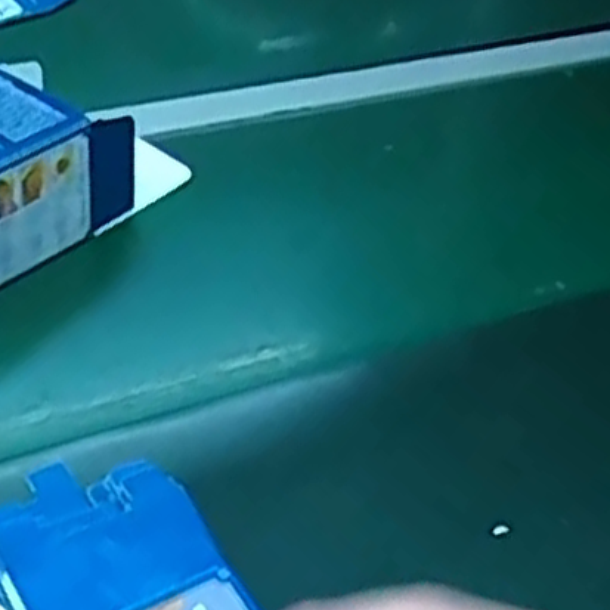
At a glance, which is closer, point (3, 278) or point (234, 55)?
point (3, 278)

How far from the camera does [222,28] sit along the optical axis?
0.966 meters

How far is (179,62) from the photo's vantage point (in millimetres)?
926

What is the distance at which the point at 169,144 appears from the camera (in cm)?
68.6

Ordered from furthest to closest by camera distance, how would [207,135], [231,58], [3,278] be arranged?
[231,58] → [207,135] → [3,278]

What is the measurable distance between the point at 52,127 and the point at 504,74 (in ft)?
1.436

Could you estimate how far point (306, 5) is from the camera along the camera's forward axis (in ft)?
3.304

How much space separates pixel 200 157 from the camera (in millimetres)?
690

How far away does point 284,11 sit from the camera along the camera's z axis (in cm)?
100.1

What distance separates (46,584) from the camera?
40.5 centimetres

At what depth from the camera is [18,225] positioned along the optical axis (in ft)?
1.841

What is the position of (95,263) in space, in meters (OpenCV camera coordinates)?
(-0.135, -0.027, 0.666)

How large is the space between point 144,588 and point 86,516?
0.054 meters

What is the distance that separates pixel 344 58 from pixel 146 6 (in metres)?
0.239

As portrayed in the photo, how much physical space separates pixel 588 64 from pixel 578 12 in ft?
1.122

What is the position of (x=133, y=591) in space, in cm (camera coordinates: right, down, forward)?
(-6.6, 11.1, 40.9)

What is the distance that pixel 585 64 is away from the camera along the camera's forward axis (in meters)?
0.848

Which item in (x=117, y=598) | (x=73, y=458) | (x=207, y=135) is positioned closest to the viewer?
(x=117, y=598)

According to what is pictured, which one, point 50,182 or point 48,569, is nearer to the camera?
point 48,569

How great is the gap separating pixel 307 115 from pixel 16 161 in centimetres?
26.2

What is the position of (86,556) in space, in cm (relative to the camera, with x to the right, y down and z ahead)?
(-8.7, 9.9, 41.7)

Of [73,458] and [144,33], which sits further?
[144,33]
